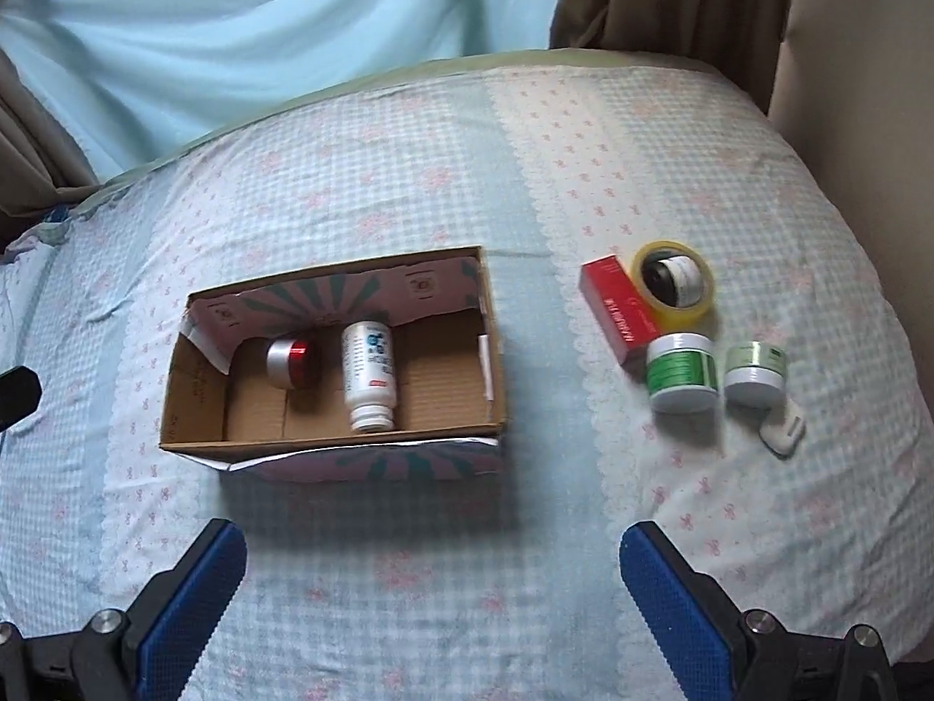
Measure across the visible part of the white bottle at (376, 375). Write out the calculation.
Actual size ≈ 4.7 cm
Edge pixels: (344, 378), (394, 374)
Apparent size = √((394 - 344)² + (378 - 374)²) = 50 px
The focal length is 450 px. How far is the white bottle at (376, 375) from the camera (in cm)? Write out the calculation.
Depth = focal length · actual size / apparent size = 450 · 4.7 / 50 = 42.3 cm
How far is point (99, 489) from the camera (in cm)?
46.9
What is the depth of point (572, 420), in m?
0.40
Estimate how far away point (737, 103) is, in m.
0.50
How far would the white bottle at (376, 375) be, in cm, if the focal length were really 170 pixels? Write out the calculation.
Depth = focal length · actual size / apparent size = 170 · 4.7 / 50 = 16.0 cm
